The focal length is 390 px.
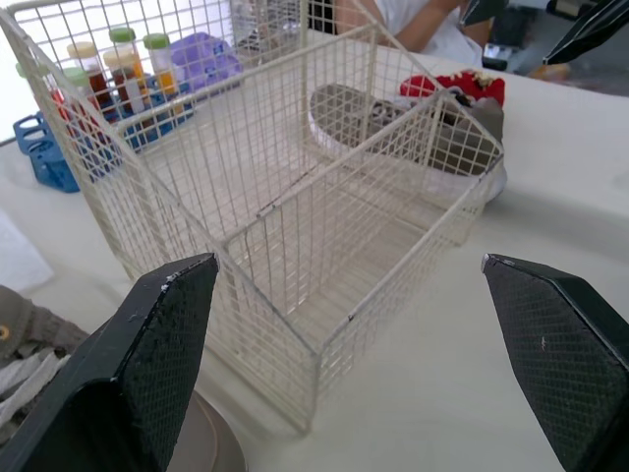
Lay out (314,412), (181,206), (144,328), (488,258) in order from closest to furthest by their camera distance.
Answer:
(144,328) → (488,258) → (181,206) → (314,412)

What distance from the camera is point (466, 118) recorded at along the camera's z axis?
0.335m

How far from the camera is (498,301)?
0.095 metres

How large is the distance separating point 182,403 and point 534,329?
0.072 metres

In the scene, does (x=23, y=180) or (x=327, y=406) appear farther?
(x=23, y=180)

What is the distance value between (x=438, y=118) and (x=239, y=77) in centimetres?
18.9

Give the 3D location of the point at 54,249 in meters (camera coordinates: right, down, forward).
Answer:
(-0.271, 0.014, 0.392)

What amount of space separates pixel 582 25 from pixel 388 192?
233 millimetres

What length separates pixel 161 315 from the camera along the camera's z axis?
0.068 metres

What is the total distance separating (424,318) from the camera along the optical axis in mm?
336

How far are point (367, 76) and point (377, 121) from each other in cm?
6.2

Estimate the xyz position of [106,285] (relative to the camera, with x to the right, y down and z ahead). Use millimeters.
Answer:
(-198, 47, 359)

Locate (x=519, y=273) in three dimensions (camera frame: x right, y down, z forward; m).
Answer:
(0.044, 0.008, 0.084)

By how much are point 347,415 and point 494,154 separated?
249mm

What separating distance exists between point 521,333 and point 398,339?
0.245 metres

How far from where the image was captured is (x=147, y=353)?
62mm

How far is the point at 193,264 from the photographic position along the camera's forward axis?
84 millimetres

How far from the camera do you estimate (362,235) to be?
40.6cm

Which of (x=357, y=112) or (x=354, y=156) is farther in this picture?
(x=357, y=112)

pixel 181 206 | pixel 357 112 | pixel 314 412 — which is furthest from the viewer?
pixel 357 112

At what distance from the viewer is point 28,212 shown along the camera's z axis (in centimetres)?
43.4

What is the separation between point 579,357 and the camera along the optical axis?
0.065 m

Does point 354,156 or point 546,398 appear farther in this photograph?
point 354,156
